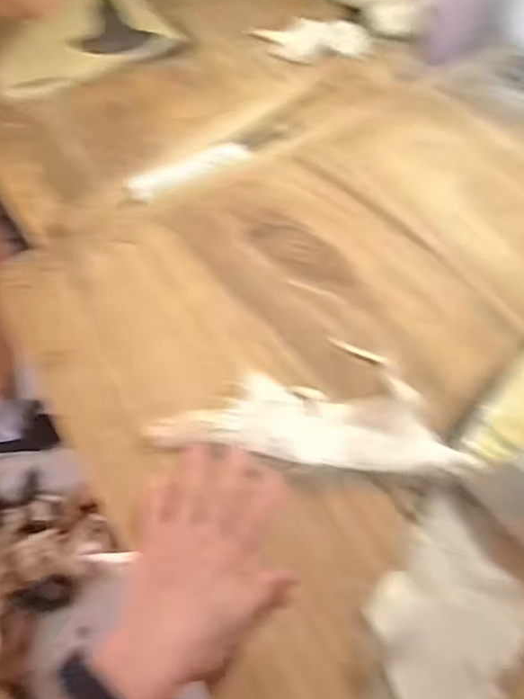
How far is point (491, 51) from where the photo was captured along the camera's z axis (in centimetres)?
83.9

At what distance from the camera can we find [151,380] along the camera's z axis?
1.859 feet

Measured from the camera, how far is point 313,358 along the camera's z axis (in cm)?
59.8

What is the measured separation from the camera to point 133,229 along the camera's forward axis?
25.94 inches

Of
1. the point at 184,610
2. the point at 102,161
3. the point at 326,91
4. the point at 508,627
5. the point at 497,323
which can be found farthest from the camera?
the point at 326,91

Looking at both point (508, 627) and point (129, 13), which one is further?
point (129, 13)

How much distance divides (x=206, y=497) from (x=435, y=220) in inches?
15.81

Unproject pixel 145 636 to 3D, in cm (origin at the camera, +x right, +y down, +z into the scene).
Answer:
(-7.6, 18.2, 41.0)

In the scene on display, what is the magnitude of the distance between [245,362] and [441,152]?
0.376 metres

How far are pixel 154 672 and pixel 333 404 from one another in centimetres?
26.1

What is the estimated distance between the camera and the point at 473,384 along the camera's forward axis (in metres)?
0.596

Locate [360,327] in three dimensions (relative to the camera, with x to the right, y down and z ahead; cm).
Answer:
(9.5, -2.3, 62.4)

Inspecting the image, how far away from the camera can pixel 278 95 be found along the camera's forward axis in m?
0.825

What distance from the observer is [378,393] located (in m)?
0.577

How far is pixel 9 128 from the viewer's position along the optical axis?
77.8cm

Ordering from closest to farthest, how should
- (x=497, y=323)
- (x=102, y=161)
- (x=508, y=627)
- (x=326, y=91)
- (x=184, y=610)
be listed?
(x=184, y=610) → (x=508, y=627) → (x=497, y=323) → (x=102, y=161) → (x=326, y=91)

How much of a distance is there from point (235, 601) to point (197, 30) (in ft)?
2.617

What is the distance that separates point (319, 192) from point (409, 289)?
14.6 cm

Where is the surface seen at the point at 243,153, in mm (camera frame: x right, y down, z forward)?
(-23, -236, 728)

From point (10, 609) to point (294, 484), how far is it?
107.5 centimetres

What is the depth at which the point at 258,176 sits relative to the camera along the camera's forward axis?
2.282 feet

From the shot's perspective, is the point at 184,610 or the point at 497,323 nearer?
the point at 184,610
